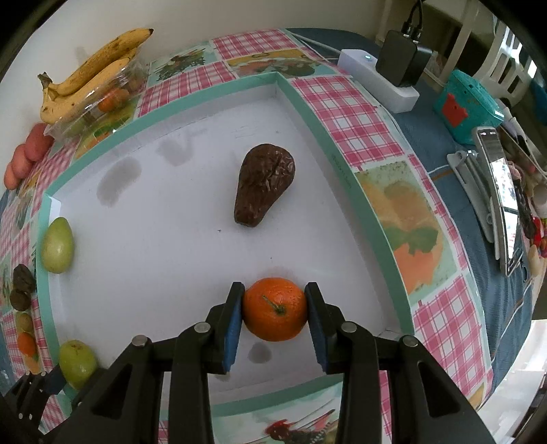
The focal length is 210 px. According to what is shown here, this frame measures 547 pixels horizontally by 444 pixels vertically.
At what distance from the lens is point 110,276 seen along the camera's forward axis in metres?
0.132

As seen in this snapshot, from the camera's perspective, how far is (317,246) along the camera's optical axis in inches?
5.36

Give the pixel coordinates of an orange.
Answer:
[275,309]

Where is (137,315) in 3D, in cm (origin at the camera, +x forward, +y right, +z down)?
(12.4, -10.0, 6.0)

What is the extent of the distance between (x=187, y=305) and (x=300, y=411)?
109 millimetres

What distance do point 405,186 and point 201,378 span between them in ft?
0.632

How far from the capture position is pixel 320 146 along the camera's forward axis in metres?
0.142

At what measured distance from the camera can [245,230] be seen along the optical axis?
140 mm

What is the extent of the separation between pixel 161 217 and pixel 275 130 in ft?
0.379

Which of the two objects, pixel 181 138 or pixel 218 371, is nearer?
pixel 218 371

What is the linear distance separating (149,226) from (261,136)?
0.115 metres

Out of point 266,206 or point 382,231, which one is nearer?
point 382,231

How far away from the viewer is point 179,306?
0.416ft

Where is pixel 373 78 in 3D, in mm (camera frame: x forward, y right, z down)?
(176, 120, -186)

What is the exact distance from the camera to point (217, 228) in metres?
0.140

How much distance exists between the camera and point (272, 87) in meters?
0.162

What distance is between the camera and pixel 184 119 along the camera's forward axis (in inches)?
6.41

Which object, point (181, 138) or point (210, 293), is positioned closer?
point (210, 293)
